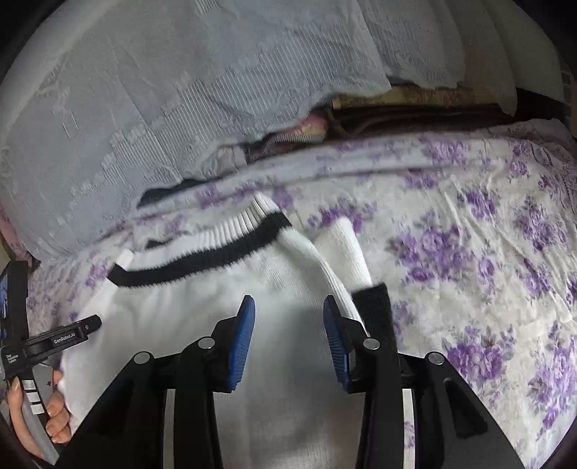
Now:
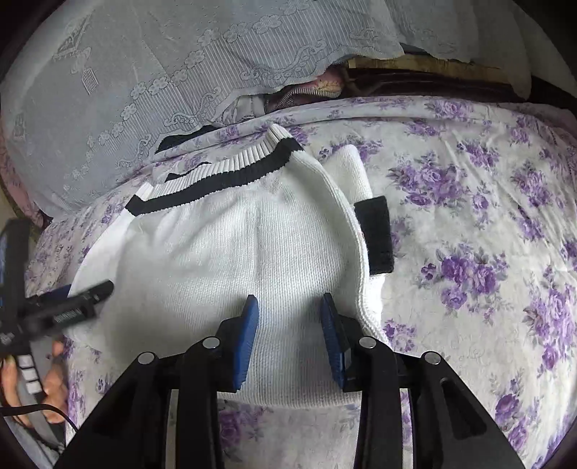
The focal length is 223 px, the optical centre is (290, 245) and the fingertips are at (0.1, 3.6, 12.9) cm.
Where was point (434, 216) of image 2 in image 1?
[438, 294]
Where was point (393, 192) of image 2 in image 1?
[392, 269]
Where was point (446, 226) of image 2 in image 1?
[452, 306]
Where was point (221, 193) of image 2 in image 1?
[203, 278]
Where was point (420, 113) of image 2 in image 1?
[417, 162]
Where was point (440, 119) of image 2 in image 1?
[438, 166]
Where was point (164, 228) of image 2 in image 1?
[148, 312]
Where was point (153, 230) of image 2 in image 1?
[137, 311]
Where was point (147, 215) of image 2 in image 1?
[129, 291]
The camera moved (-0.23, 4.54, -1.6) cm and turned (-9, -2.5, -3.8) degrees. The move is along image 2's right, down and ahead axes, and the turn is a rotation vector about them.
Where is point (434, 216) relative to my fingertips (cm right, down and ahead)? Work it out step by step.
Same point in image 1: (438, 294)
Lens distortion: too large to triangulate
Depth: about 14.6 cm
Right of the camera: about 11.2 cm
Down from the camera: about -2.3 cm
From the fingertips = (right, down, depth) - fingertips = (11.2, -2.3, 14.6) - (0.1, 3.6, 12.9) = (11.1, -5.9, 1.7) cm
Between the fingers? no
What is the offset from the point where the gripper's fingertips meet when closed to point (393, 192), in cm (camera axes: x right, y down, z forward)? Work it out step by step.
Same point in image 1: (392, 269)
Lens distortion: too large to triangulate
Depth: about 17.4 cm
Right of the camera: about 8.9 cm
Down from the camera: about -4.6 cm
From the fingertips = (right, down, depth) - fingertips = (8.9, -4.6, 17.4) - (0.1, 3.6, 12.9) = (8.8, -8.2, 4.5) cm
Between the fingers? no
